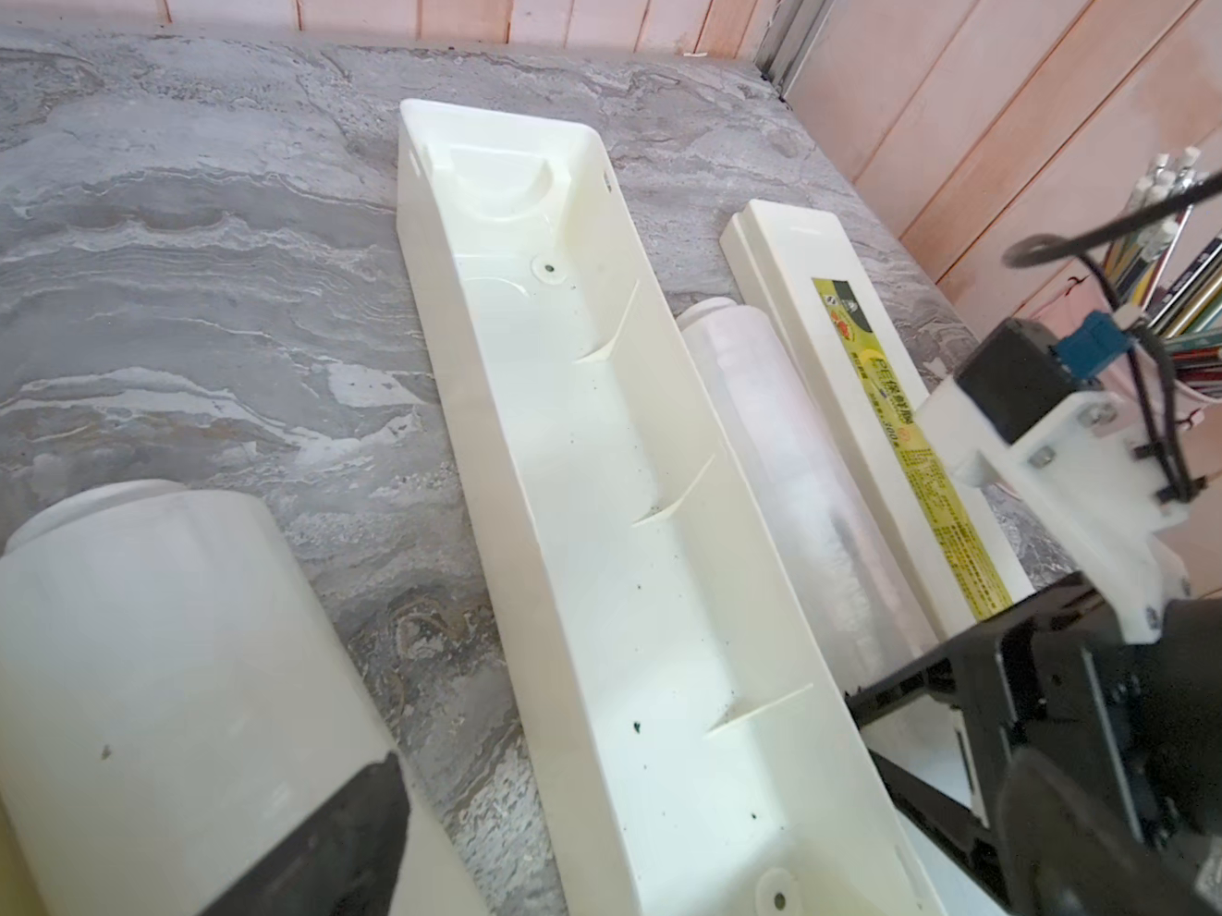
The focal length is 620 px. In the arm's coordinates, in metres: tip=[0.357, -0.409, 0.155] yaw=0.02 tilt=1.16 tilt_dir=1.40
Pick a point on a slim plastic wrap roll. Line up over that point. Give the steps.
Slim plastic wrap roll: pixel (171, 710)
Spot straight below the gripper: (527, 864)
Error right in the picture: about -0.090 m
Error up in the picture: about 0.019 m
Picture right, in the arm's axes = (cos(yaw), sin(yaw)) = (cos(0.02), sin(0.02)) = (1.000, 0.020)
Picture up, in the arm's axes = (-sin(yaw), cos(yaw)) = (-0.020, 1.000)
Move = error right * picture right + error up * picture up = -0.090 * (1.000, 0.020) + 0.019 * (-0.020, 1.000) = (-0.090, 0.017) m
Target = tip + move = (0.357, -0.409) + (-0.090, 0.017) = (0.267, -0.392) m
Distance to move = sqrt((-0.090)^2 + 0.017^2) = 0.092 m
Lined up before moving (within 0.02 m)? 0.092 >= 0.02, so no
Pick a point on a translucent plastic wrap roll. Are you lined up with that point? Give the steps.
Translucent plastic wrap roll: pixel (867, 621)
Spot straight below the gripper: (527, 864)
Error right in the picture: about 0.123 m
Error up in the picture: about 0.082 m
Picture right, in the arm's axes = (cos(yaw), sin(yaw)) = (cos(0.02), sin(0.02)) = (1.000, 0.020)
Picture up, in the arm's axes = (-sin(yaw), cos(yaw)) = (-0.020, 1.000)
Move = error right * picture right + error up * picture up = 0.123 * (1.000, 0.020) + 0.082 * (-0.020, 1.000) = (0.121, 0.084) m
Target = tip + move = (0.357, -0.409) + (0.121, 0.084) = (0.478, -0.325) m
Distance to move = sqrt(0.121^2 + 0.084^2) = 0.147 m
Lined up (within 0.02 m)? 0.147 >= 0.02, so no
